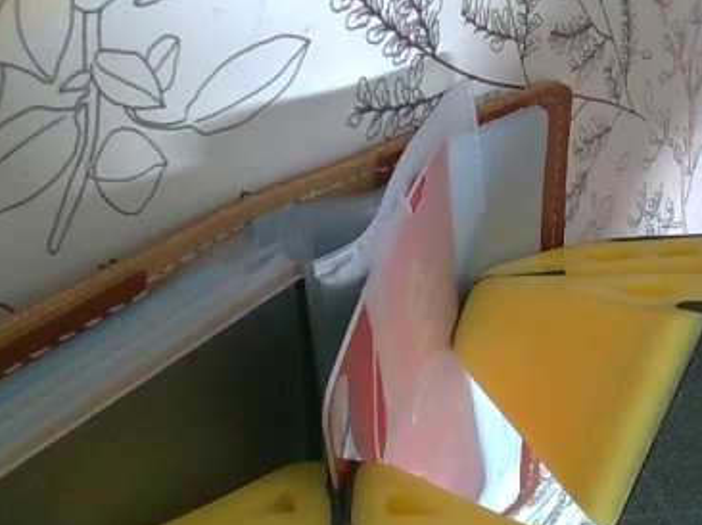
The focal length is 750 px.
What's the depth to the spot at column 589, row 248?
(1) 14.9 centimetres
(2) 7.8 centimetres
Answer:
1
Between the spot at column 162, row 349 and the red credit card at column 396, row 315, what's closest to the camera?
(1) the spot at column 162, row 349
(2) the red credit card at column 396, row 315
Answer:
1
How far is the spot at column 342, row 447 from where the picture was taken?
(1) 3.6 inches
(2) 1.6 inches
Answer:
1
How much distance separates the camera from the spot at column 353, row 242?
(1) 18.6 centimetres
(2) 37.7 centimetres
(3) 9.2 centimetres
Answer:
3
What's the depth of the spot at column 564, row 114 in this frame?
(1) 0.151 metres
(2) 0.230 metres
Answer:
1
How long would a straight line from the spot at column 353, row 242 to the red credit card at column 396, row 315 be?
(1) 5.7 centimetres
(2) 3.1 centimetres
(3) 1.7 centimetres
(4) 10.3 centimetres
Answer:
3
